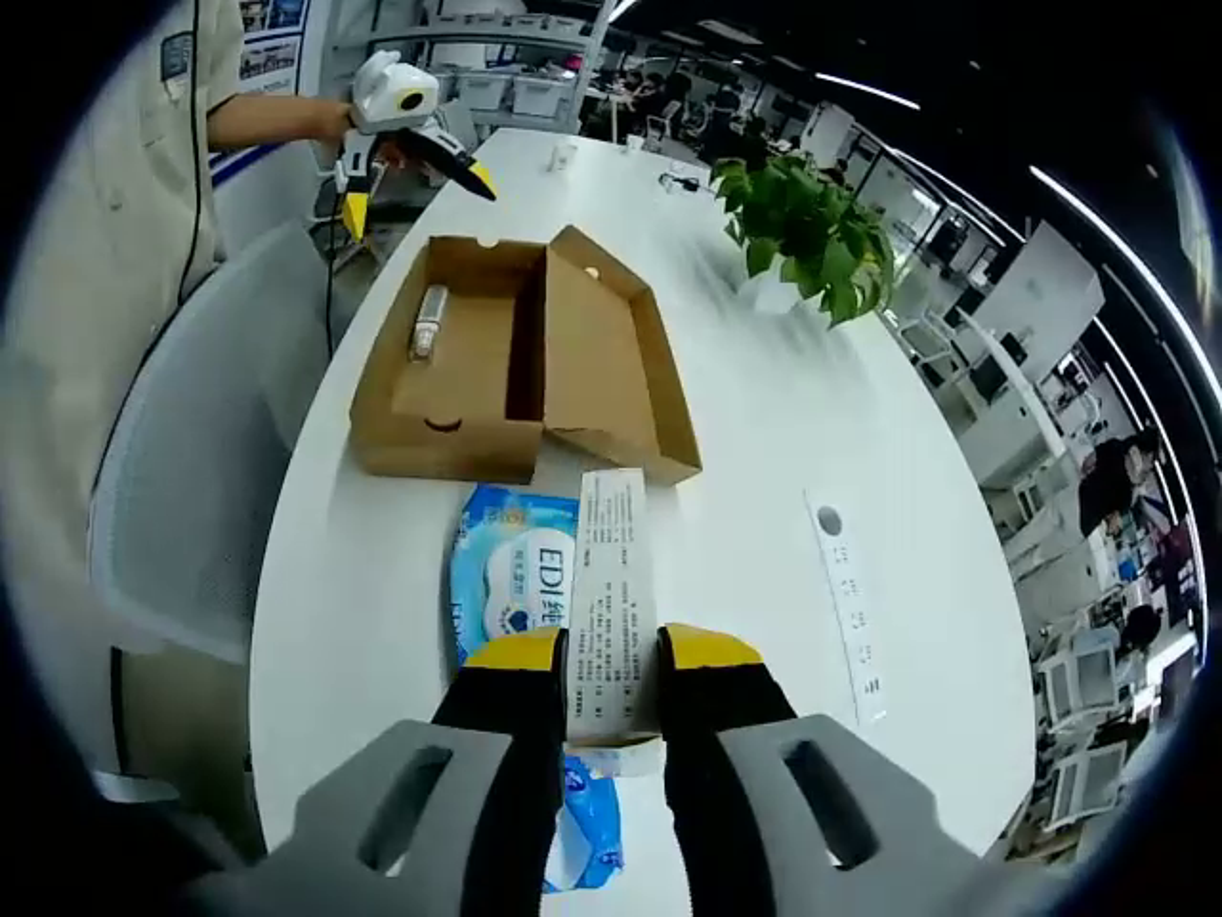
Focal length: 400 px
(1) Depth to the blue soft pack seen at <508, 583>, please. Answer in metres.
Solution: 0.262 metres or so.
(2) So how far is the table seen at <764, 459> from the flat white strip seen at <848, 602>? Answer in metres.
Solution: The distance is about 0.202 metres.
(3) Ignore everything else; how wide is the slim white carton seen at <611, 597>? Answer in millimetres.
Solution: 27 millimetres, roughly.
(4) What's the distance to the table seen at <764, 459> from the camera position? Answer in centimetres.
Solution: I'd estimate 46.5 centimetres.
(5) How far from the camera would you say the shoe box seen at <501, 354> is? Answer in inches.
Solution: About 17.4 inches from the camera.
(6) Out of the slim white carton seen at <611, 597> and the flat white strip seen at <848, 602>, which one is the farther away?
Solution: The flat white strip, I'd say.
